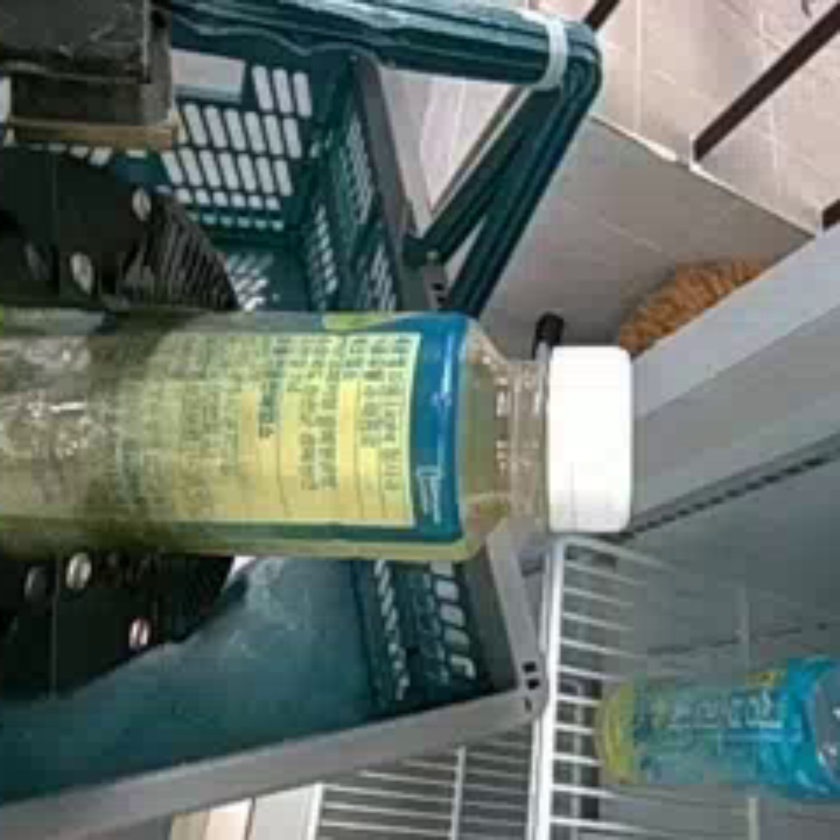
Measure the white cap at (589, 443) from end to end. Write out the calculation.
Physical span ~ 3.9 cm
Opposite edges: (589, 348), (589, 530)
Span in the image = 530 - 348 = 182 px
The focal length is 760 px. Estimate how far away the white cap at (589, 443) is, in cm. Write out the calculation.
Depth = focal length * physical span / span in the image = 760 * 3.9 / 182 = 16.3 cm
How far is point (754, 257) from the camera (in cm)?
128.7
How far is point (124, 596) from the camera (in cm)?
14.1
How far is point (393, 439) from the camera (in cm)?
15.1
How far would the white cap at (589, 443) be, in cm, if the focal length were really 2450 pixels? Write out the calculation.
Depth = focal length * physical span / span in the image = 2450 * 3.9 / 182 = 52.5 cm
